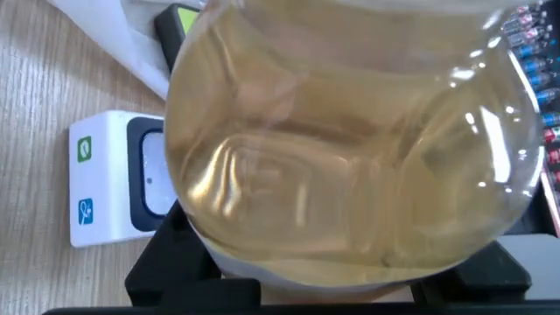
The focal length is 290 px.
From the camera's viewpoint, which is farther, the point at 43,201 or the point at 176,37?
the point at 176,37

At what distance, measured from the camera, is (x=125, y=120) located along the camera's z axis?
0.20 meters

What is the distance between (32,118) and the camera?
20.1cm

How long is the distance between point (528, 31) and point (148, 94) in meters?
1.65

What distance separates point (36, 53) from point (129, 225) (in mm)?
150

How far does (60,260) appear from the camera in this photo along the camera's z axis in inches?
7.81

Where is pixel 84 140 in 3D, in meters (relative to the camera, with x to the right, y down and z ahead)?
(-0.142, -0.012, 0.204)

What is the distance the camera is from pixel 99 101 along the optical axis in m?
0.24

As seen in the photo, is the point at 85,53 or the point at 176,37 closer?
the point at 85,53

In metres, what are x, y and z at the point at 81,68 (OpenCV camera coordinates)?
(-0.167, -0.074, 0.237)

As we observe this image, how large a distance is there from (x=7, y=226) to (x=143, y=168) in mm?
87

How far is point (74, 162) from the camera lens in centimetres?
20.5

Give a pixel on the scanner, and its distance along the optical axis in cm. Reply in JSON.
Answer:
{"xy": [114, 187], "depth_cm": 18.8}

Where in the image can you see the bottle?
(350, 139)

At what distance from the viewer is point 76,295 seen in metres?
0.20

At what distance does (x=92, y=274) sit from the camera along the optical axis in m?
0.21

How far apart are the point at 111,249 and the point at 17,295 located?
60 millimetres

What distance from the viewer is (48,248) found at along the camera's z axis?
19.4 centimetres

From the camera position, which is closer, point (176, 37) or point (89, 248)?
point (89, 248)
